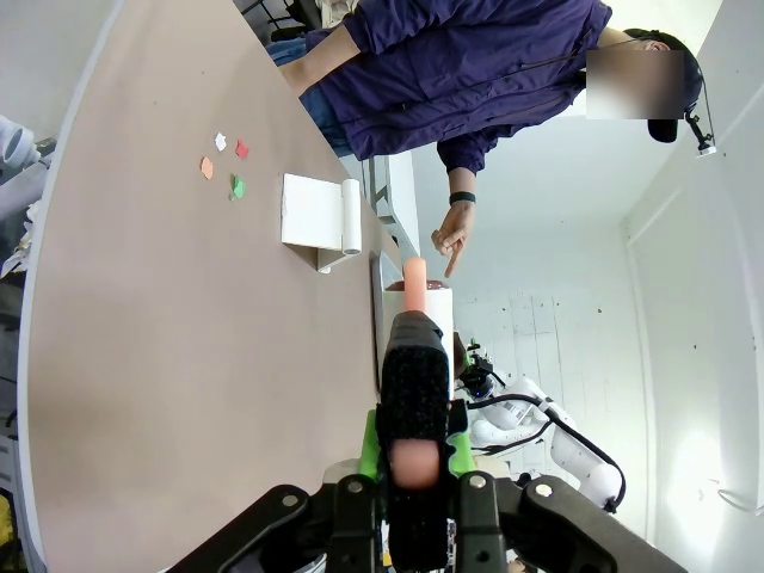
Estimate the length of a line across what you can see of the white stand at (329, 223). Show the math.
Real size ≈ 10.7 cm
Opposite edges: (282, 223), (359, 223)
Size in the image = 359 − 282 = 77 px
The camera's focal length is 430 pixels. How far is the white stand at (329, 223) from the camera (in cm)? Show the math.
Depth = focal length × real size / size in the image = 430 × 10.7 / 77 = 59.8 cm
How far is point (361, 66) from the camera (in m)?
0.802
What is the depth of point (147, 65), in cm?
30.0
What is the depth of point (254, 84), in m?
0.501
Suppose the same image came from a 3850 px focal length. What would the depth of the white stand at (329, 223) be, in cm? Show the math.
Depth = focal length × real size / size in the image = 3850 × 10.7 / 77 = 535.0 cm
